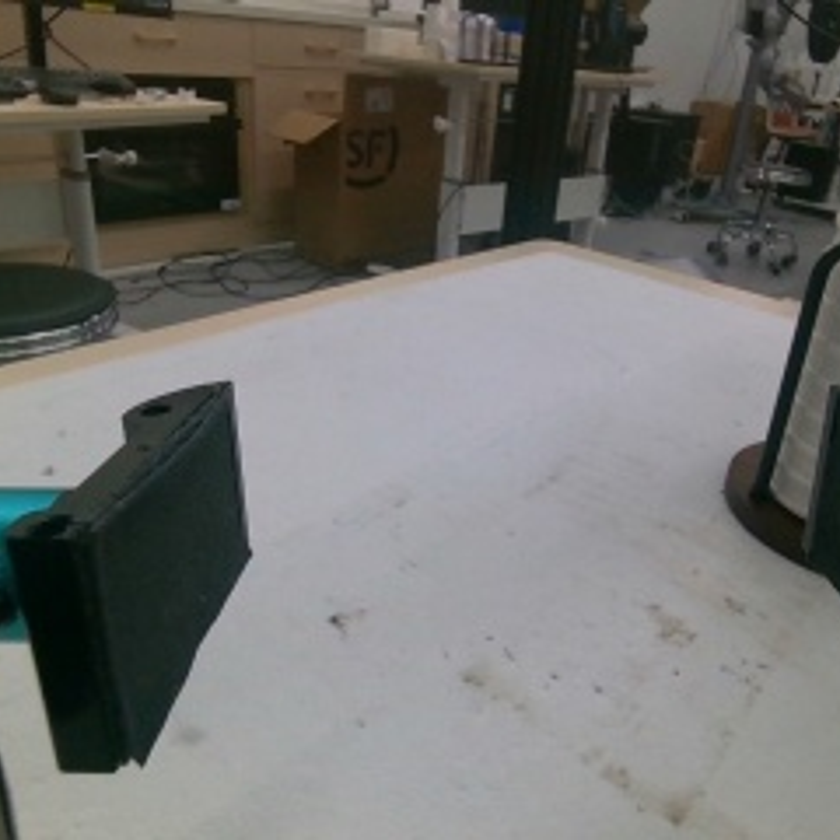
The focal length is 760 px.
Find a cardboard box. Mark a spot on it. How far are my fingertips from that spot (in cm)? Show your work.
Where the fingertips would meet: at (523, 469), depth ≈ 11.4 cm
Cardboard box: at (369, 155), depth ≈ 255.9 cm
Ahead = object depth - fingertip depth = 255.9 - 11.4 = 244.5 cm
Right of the fingertips ≈ -31.3 cm
Down from the fingertips ≈ -89.6 cm
Straight-line distance = sqrt(ahead^2 + right^2 + down^2) = sqrt(244.5^2 + (-31.3)^2 + (-89.6)^2) = 262.3 cm
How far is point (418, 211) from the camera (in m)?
2.75
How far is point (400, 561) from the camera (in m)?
0.29
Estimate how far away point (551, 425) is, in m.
0.40
